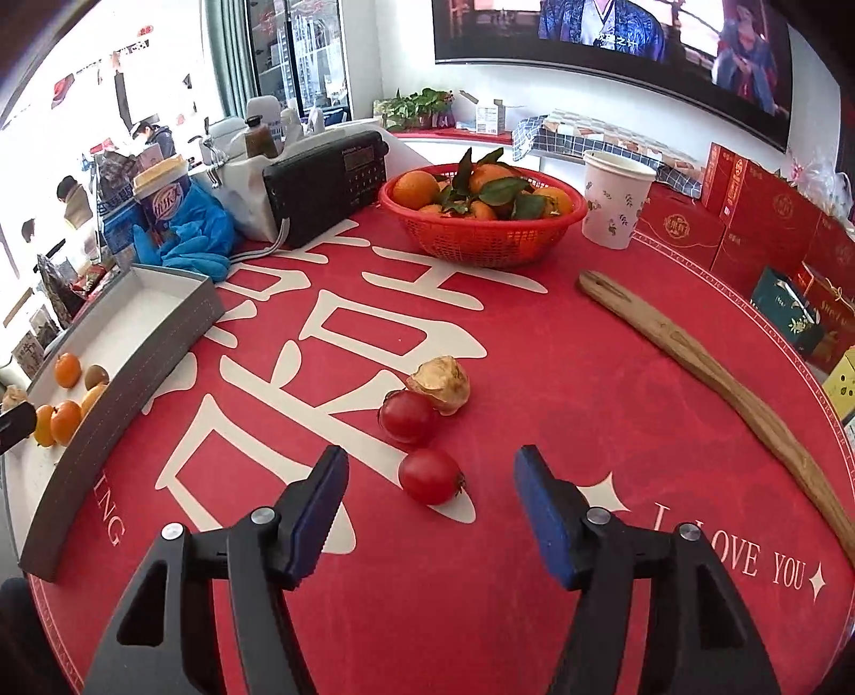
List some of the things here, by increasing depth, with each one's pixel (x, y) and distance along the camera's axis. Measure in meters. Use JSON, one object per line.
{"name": "red cherry tomato", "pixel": [430, 477], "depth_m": 0.118}
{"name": "red cherry tomato", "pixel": [407, 416], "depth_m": 0.138}
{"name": "brown dried fruit", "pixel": [442, 379], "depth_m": 0.144}
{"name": "orange fruit", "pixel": [559, 201], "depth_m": 0.207}
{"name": "orange fruit", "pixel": [482, 174], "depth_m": 0.208}
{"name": "red plastic basket", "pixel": [485, 244], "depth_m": 0.208}
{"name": "white paper cup", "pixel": [617, 187], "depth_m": 0.220}
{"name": "orange fruit", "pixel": [416, 190], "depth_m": 0.236}
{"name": "black radio", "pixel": [316, 188], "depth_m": 0.271}
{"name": "red gift box", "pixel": [669, 216], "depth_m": 0.878}

